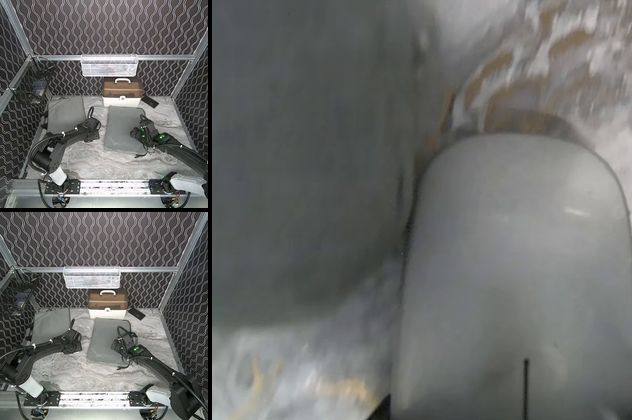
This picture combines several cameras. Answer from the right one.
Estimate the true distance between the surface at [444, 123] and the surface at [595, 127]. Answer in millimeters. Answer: Approximately 44 millimeters.
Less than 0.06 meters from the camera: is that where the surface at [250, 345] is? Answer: no
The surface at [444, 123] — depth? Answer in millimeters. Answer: 104 millimeters.
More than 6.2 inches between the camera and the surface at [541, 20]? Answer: no
